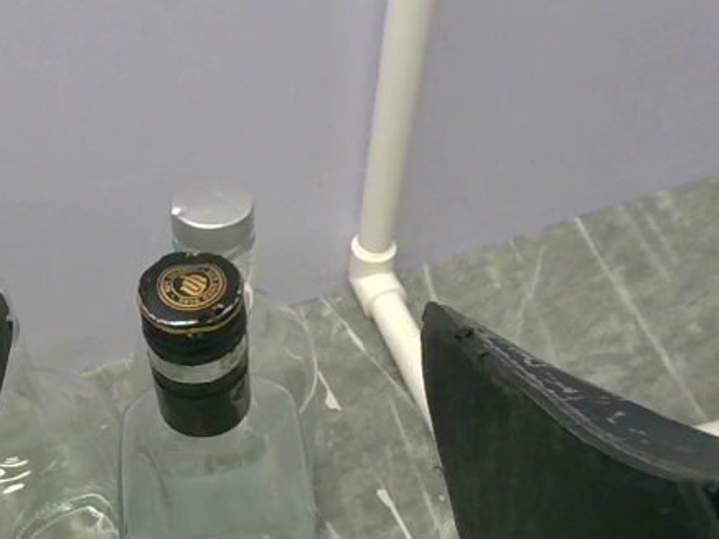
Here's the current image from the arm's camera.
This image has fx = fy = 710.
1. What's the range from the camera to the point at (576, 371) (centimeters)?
53.5
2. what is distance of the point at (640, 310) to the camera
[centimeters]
58.1
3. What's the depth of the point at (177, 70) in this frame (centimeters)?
38.8
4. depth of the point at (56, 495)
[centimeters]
41.1
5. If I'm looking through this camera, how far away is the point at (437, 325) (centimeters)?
14.4
